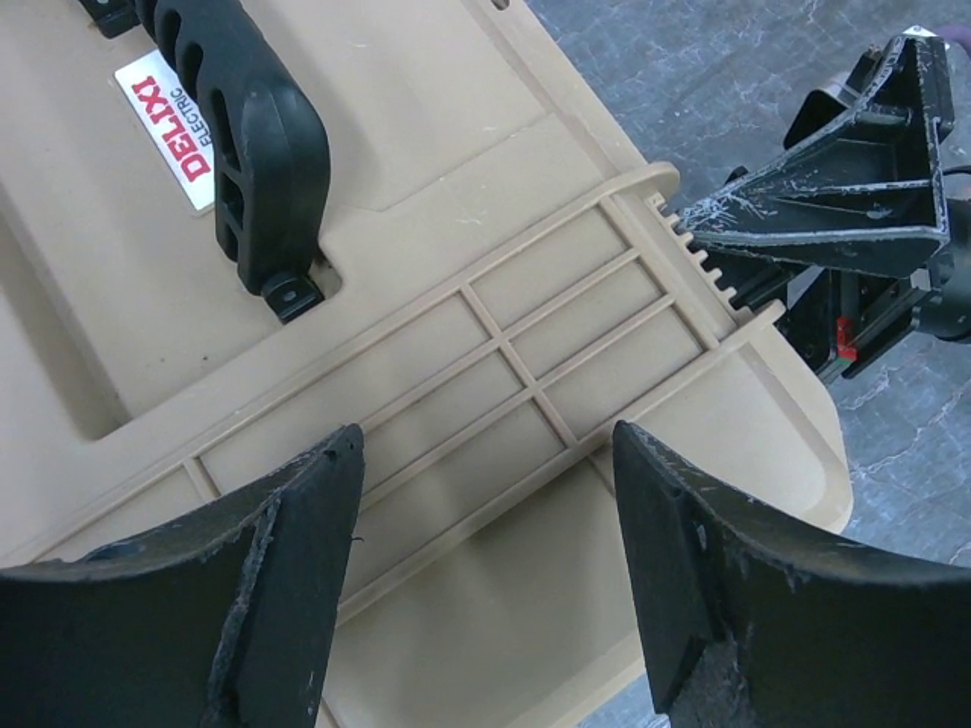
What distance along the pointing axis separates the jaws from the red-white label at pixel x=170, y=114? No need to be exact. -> 0.10 meters
